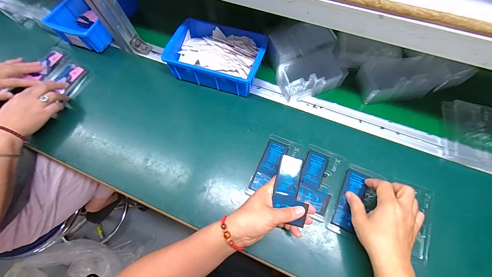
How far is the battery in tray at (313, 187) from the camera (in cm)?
41.2
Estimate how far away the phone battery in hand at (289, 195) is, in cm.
35.7
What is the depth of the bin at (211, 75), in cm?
51.0
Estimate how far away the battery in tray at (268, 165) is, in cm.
43.0
